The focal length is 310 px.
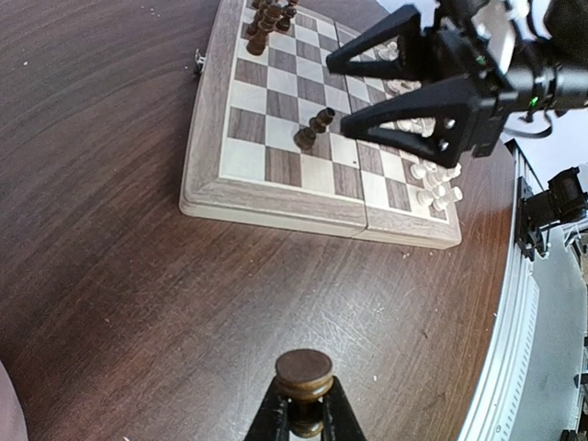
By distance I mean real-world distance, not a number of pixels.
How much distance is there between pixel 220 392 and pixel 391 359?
0.150m

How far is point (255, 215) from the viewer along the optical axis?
0.213m

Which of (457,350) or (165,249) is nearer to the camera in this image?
(165,249)

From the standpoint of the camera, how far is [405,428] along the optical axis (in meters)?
0.233

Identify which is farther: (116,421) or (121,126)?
(121,126)

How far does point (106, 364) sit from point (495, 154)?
26.03 inches

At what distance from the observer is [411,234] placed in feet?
0.901

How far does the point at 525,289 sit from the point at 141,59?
0.606 metres

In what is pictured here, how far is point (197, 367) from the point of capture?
0.582 ft

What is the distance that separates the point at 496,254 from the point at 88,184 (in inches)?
19.29

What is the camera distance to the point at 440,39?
0.160m

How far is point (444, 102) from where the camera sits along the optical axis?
0.467ft

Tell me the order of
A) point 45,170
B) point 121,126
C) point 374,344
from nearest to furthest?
point 45,170 < point 121,126 < point 374,344

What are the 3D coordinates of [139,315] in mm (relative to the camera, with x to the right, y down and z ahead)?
(-102, 54, 171)

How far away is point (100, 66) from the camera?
0.203 meters

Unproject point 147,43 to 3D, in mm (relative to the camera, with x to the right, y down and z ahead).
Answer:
(-146, -175, 231)

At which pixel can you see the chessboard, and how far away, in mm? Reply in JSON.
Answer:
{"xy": [277, 205], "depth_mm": 214}

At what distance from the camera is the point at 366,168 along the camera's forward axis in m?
0.269
